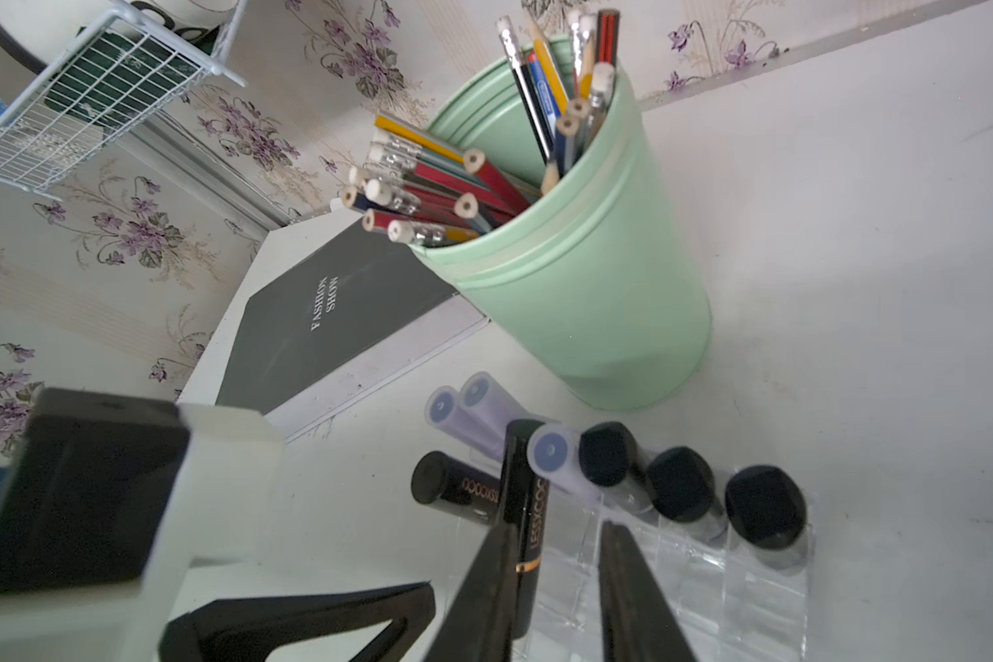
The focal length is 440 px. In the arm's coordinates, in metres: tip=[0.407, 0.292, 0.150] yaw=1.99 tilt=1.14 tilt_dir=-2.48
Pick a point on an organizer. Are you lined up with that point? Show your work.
Organizer: at (739, 606)
Where the gripper would land if it went straight down: (696, 593)
Error right in the image ≈ 0.018 m
Error up in the image ≈ -0.005 m
Image right, in the arm's axes = (cos(yaw), sin(yaw)) = (cos(1.99), sin(1.99)) = (-0.407, 0.913)
Image up, in the arm's axes = (-sin(yaw), cos(yaw)) = (-0.913, -0.407)
Move = error right * image right + error up * image up = 0.018 * (-0.407, 0.913) + (-0.005) * (-0.913, -0.407) = (-0.003, 0.018) m
Goal = tip + move = (0.407, 0.292) + (-0.003, 0.018) = (0.404, 0.310) m
Distance to move = sqrt((-0.003)^2 + 0.018^2) = 0.018 m
Lined up (within 0.02 m)? 0.018 < 0.02, so yes
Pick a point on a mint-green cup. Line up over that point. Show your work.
Mint-green cup: at (582, 275)
Where the gripper would land if it went straight down: (696, 593)
Error right in the image ≈ 0.000 m
Error up in the image ≈ 0.086 m
Image right, in the arm's axes = (cos(yaw), sin(yaw)) = (cos(1.99), sin(1.99)) = (-0.407, 0.913)
Image up, in the arm's axes = (-sin(yaw), cos(yaw)) = (-0.913, -0.407)
Move = error right * image right + error up * image up = 0.000 * (-0.407, 0.913) + 0.086 * (-0.913, -0.407) = (-0.079, -0.035) m
Goal = tip + move = (0.407, 0.292) + (-0.079, -0.035) = (0.328, 0.257) m
Distance to move = sqrt((-0.079)^2 + (-0.035)^2) = 0.086 m
Lined up before moving (within 0.02 m)? 0.086 >= 0.02, so no
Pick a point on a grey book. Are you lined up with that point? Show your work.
Grey book: at (355, 317)
Where the gripper would land if it went straight down: (696, 593)
Error right in the image ≈ -0.231 m
Error up in the image ≈ 0.179 m
Image right, in the arm's axes = (cos(yaw), sin(yaw)) = (cos(1.99), sin(1.99)) = (-0.407, 0.913)
Image up, in the arm's axes = (-sin(yaw), cos(yaw)) = (-0.913, -0.407)
Move = error right * image right + error up * image up = -0.231 * (-0.407, 0.913) + 0.179 * (-0.913, -0.407) = (-0.069, -0.284) m
Goal = tip + move = (0.407, 0.292) + (-0.069, -0.284) = (0.338, 0.008) m
Distance to move = sqrt((-0.069)^2 + (-0.284)^2) = 0.292 m
Lined up (within 0.02 m)? 0.292 >= 0.02, so no
